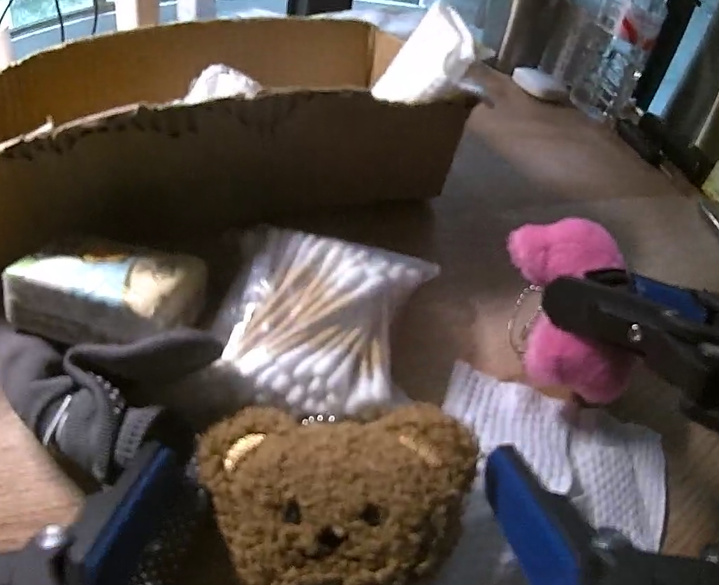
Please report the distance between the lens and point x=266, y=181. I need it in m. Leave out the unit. 0.177
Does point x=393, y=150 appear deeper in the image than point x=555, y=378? Yep.
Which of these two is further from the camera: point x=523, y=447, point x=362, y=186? point x=362, y=186
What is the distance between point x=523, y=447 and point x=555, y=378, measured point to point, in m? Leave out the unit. 0.028
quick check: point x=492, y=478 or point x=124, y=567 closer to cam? point x=124, y=567
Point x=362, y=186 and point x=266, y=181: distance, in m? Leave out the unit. 0.049
